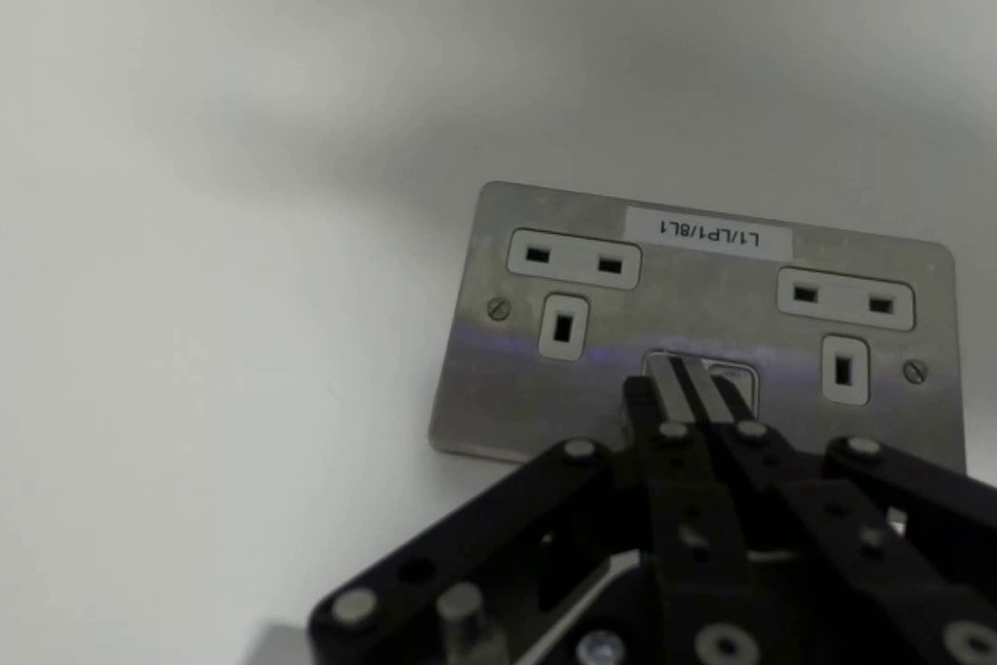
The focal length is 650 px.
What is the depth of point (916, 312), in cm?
19.2
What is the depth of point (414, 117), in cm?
21.8
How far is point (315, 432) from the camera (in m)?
0.182
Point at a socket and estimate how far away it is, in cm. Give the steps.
Pixel: (699, 306)
Edges: (453, 314), (962, 386)
Span in the image = √((962 − 453)² + (386 − 314)²) = 514 px
True span ≈ 14.6 cm
Depth = focal length × true span / span in the image = 650 × 14.6 / 514 = 18.5 cm
